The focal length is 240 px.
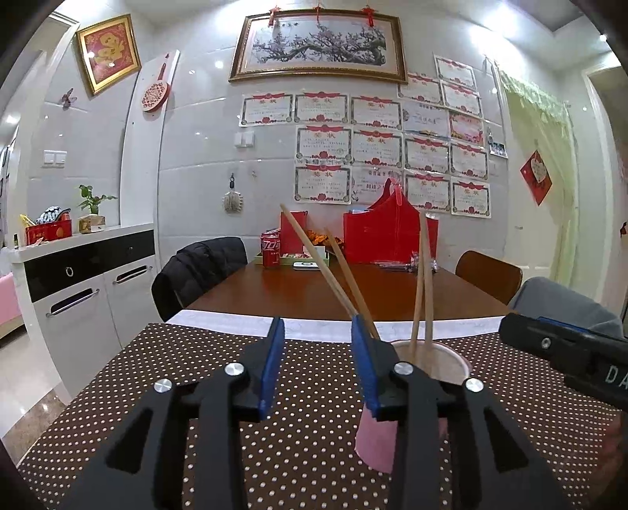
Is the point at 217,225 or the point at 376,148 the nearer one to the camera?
the point at 376,148

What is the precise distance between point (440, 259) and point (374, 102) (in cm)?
89.3

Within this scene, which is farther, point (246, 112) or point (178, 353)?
point (246, 112)

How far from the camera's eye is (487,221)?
1.110 meters

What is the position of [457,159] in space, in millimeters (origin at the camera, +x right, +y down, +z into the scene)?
(757, -552, 1049)

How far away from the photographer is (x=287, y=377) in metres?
0.293

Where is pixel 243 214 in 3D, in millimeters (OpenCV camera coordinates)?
(-369, -243, 1168)

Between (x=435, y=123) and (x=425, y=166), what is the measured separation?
0.885 ft

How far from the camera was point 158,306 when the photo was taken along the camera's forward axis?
0.591 metres

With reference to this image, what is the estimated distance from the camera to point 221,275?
791 millimetres

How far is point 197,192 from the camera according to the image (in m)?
1.150

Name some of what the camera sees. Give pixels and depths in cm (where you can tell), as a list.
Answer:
- leaning chopsticks (322, 267)
- cup (375, 443): 15.2 cm
- red can (271, 253): 85.9 cm
- white cabinet (79, 286)
- red bag (389, 235): 96.1 cm
- wooden table (306, 294): 60.5 cm

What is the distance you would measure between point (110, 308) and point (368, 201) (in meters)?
1.362

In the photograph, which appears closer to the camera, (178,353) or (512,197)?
(178,353)

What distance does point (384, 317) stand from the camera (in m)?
0.484

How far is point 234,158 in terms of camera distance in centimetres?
110.5

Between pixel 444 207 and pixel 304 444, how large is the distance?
1.238 meters

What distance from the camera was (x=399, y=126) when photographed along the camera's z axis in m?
1.033
